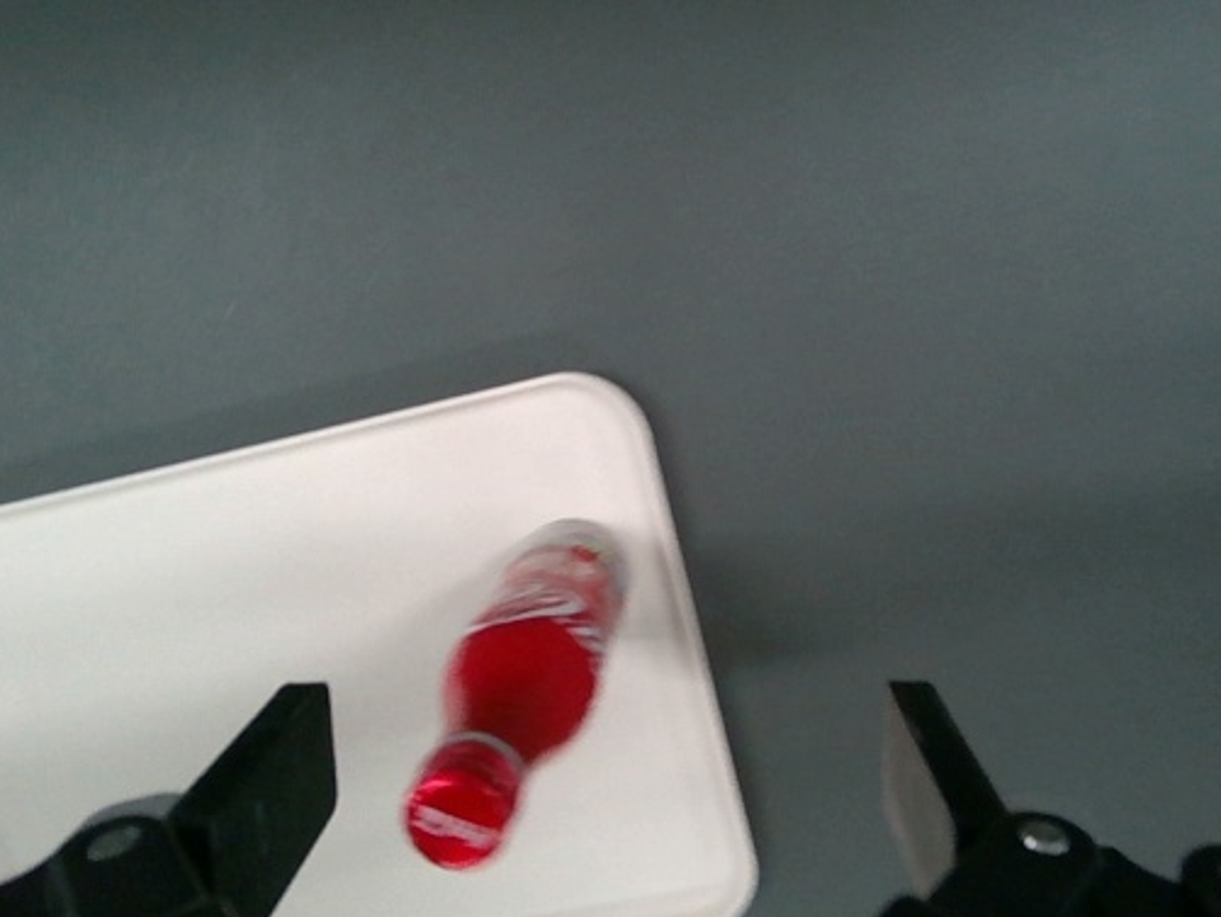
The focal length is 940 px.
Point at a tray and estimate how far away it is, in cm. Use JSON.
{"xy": [161, 623], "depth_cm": 42.2}
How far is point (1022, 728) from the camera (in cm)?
41.0
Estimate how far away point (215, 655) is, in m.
0.423
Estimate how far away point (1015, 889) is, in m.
0.087
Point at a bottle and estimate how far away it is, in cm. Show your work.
Location: (524, 689)
Edge pixels: (451, 658), (574, 736)
Apparent size = sqrt((574 - 451)^2 + (736 - 658)^2) = 146 px
Actual size: about 4.4 cm
Depth = focal length * actual size / apparent size = 940 * 4.4 / 146 = 28.3 cm
